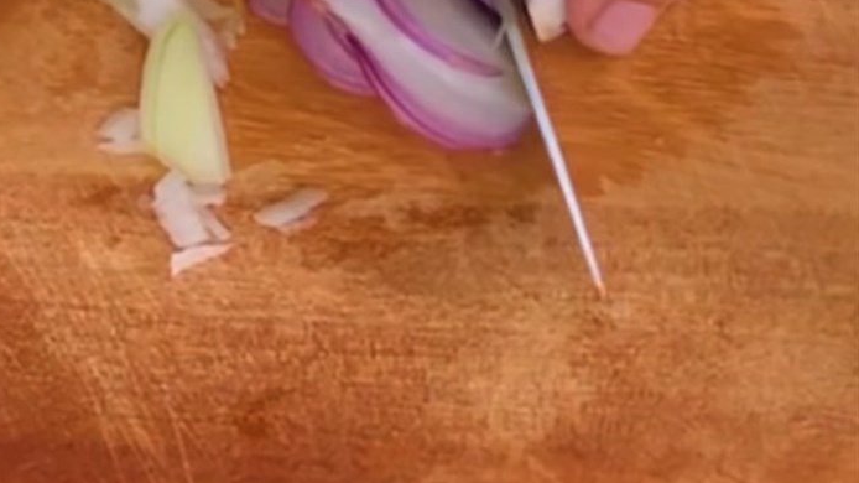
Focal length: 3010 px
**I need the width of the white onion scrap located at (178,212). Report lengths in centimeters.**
0.7 cm

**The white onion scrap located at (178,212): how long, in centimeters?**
1.2 cm

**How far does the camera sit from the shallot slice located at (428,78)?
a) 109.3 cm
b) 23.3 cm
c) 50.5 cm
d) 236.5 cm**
c)

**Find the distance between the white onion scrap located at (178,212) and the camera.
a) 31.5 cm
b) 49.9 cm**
b)

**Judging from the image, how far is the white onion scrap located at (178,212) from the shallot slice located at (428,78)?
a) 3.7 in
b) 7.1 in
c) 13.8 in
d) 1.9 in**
d)

